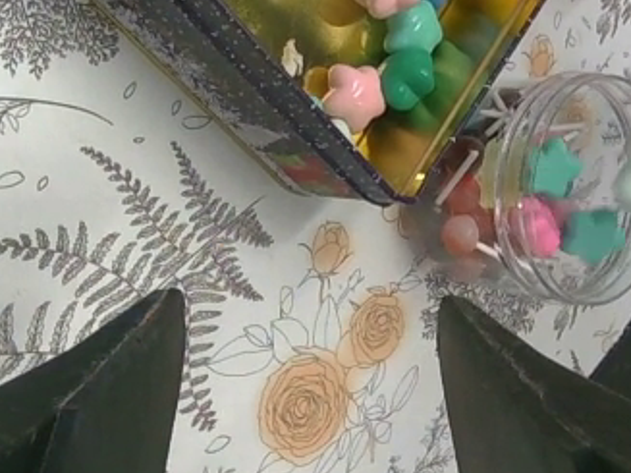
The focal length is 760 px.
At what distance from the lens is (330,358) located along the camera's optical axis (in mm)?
277

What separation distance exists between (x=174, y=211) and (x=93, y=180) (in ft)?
0.090

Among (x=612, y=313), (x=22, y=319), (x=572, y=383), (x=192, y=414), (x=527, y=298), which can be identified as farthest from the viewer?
(x=612, y=313)

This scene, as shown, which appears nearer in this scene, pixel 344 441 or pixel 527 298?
pixel 344 441

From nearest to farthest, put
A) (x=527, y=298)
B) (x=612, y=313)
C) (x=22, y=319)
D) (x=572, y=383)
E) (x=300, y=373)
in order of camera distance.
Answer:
(x=572, y=383) → (x=22, y=319) → (x=300, y=373) → (x=527, y=298) → (x=612, y=313)

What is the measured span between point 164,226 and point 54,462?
158mm

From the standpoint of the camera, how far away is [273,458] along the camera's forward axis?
0.266 metres

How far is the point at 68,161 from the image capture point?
0.701 ft

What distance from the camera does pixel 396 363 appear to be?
29.7 cm

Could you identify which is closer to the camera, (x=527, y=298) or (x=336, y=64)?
(x=336, y=64)

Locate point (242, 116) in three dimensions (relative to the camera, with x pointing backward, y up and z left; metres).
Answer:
(-0.225, 0.036, 0.022)

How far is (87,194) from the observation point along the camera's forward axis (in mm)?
218

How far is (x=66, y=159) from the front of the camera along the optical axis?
0.213m

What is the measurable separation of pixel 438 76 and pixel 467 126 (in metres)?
0.029

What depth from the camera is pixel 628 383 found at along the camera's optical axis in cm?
40.0

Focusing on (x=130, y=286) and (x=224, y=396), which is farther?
(x=224, y=396)

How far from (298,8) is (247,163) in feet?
0.176

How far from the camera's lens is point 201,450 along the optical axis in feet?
0.815

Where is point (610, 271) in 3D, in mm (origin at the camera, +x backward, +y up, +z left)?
(-293, -13, -115)

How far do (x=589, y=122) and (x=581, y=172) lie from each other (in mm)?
19

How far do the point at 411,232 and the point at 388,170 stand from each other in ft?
0.186

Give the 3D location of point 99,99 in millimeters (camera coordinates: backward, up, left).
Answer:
(-217, 40, 62)

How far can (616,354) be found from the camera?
1.282ft
